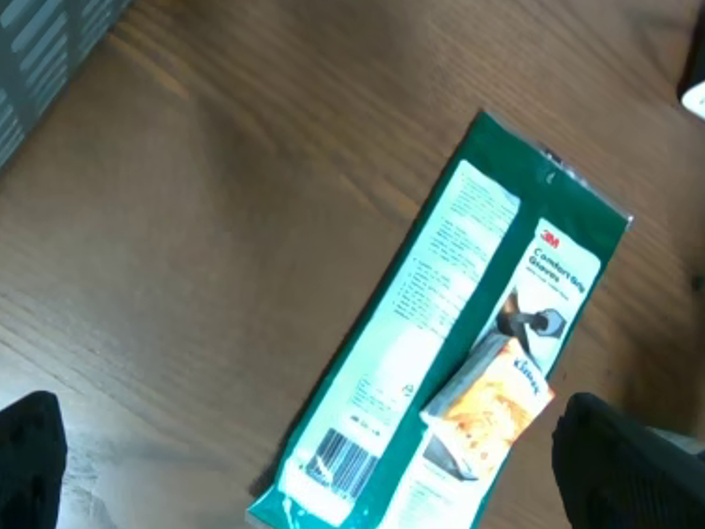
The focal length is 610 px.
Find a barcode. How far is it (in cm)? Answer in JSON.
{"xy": [339, 468], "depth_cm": 36.0}
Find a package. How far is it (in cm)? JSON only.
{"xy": [492, 273], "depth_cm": 40.5}
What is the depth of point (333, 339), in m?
0.38
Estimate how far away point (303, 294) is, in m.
0.38
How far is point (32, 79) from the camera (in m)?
0.24
